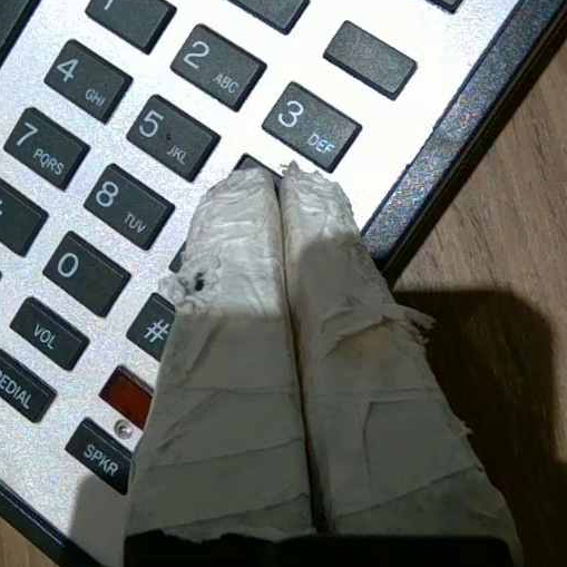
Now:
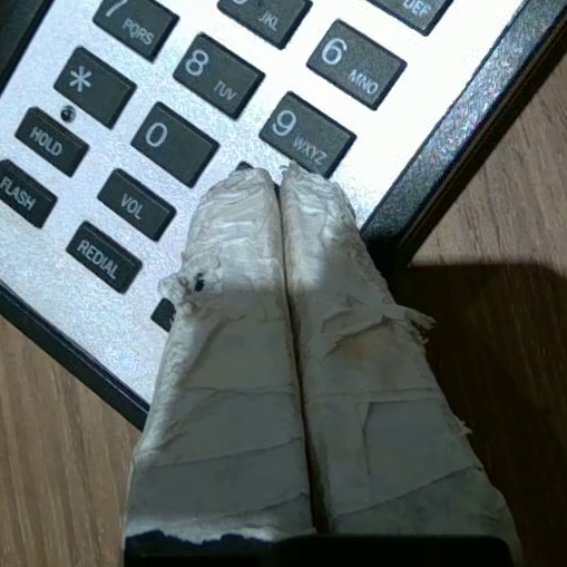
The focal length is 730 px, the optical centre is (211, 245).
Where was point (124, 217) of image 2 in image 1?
[36, 346]
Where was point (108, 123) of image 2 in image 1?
[19, 250]
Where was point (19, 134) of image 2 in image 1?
out of view
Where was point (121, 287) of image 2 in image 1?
[36, 417]
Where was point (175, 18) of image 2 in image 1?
[85, 148]
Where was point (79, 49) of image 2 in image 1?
out of view
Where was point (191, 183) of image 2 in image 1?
[101, 311]
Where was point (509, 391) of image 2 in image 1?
hidden
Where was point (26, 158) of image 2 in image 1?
out of view
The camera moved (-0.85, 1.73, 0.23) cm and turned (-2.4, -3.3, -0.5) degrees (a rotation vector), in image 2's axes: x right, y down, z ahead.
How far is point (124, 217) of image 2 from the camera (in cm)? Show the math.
Match in image 1: (36, 346)
Lens distortion: small
Without the rotation = (36, 346) rotated by (2.4, 3.3, 0.5) degrees = (80, 313)
Shift in y = 313 - 217 = 96 px
Pixels from centre = 313 - 245 = 68 px
Depth = (focal length × move down - pixels from centre × move ahead) / shift = (730 × 1.73 - 68 × 0.23) / 96 = (1262.9 - 15.64) / 96 = 1247.26 / 96 = 13.0 cm
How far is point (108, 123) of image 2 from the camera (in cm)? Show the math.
Match in image 1: (19, 250)
Lens distortion: small
Without the rotation = (19, 250) rotated by (2.4, 3.3, 0.5) degrees = (63, 218)
Shift in y = 218 - 123 = 95 px
Pixels from centre = 218 - 245 = -27 px
Depth = (focal length × move down - pixels from centre × move ahead) / shift = (730 × 1.73 - (-27) × 0.23) / 95 = (1262.9 - (-6.21)) / 95 = 1269.11 / 95 = 13.4 cm
